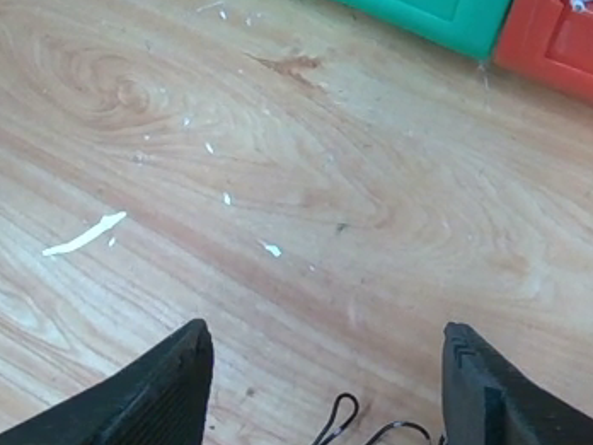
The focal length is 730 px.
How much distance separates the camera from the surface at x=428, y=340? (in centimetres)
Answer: About 24.9 cm.
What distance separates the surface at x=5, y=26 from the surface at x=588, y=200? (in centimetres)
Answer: About 23.8 cm.
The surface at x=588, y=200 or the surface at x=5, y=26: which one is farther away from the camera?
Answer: The surface at x=5, y=26.
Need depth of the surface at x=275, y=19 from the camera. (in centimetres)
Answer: About 28.7 cm.
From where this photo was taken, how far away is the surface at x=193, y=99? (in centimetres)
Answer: About 28.5 cm.
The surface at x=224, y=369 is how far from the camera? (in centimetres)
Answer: About 25.9 cm.
